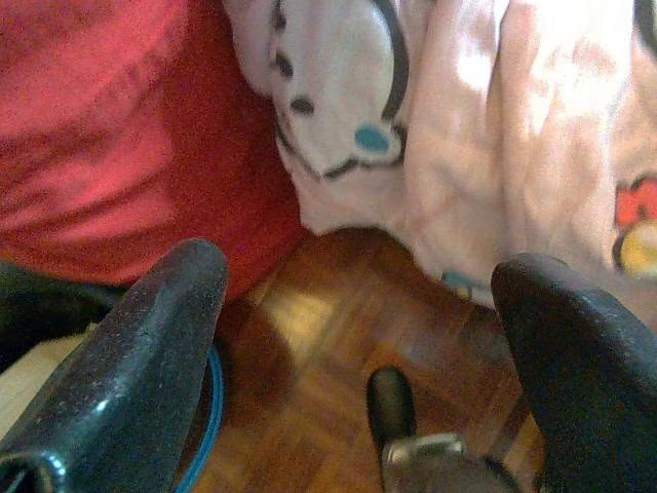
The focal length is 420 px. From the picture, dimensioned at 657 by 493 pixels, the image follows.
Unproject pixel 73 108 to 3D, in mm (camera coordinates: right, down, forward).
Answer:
(-151, -81, 245)

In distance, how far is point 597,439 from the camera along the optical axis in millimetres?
65

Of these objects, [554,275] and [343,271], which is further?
[343,271]

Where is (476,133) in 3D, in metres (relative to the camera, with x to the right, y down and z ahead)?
(0.098, -0.072, 0.267)

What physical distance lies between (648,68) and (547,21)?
0.202 feet

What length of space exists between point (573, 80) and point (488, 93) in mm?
47

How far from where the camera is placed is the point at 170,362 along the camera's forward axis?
0.224ft

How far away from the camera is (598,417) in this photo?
2.53 inches

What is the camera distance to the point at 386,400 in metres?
0.601

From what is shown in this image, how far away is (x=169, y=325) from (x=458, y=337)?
2.073ft

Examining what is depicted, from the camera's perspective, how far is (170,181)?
14.50 inches

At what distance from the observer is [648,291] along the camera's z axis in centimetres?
23.6

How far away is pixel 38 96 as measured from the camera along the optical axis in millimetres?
220

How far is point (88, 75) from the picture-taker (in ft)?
0.791

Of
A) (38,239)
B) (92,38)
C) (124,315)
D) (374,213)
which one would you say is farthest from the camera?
(374,213)

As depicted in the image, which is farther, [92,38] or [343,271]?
[343,271]

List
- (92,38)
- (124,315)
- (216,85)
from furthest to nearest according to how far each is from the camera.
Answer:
(216,85), (92,38), (124,315)

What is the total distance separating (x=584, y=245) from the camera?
261 millimetres

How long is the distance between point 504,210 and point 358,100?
0.132 m

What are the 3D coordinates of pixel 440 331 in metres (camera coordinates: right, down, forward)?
(0.179, 0.137, 0.646)

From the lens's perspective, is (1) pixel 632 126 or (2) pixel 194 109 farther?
(2) pixel 194 109

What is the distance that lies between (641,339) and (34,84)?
271 mm

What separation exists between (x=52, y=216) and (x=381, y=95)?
0.250 m
